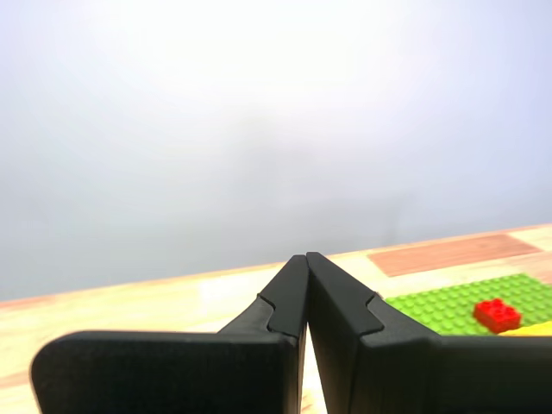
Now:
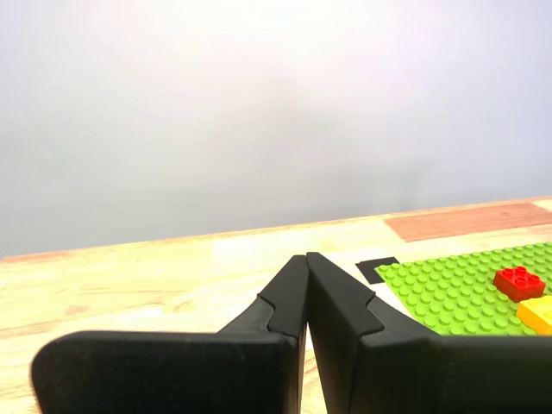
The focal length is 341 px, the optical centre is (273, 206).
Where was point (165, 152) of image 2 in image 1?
[151, 192]
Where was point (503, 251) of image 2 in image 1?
[481, 283]
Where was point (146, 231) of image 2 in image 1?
[131, 271]
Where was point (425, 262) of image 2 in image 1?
[408, 297]
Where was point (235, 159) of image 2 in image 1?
[221, 197]
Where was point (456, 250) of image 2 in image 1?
[437, 284]
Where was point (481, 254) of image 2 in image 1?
[461, 287]
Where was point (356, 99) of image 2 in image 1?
[337, 138]
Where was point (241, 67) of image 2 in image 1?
[226, 110]
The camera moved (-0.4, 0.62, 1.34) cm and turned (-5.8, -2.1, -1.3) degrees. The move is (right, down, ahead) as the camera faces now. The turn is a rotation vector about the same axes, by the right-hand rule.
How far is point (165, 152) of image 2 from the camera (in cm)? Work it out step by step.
Same point in image 1: (151, 192)
Lens distortion: small
With the camera's turn undone = (151, 192) rotated by (5.8, 2.1, 1.3) degrees = (165, 155)
Shift in y = 155 − 152 = 3 px, too small to triangulate
Depth ≈ 91.0 cm
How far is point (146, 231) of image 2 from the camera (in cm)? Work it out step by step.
Same point in image 1: (131, 271)
Lens distortion: small
With the camera's turn undone = (131, 271) rotated by (5.8, 2.1, 1.3) degrees = (146, 232)
Shift in y = 232 − 231 = 1 px, too small to triangulate
Depth ≈ 98.1 cm
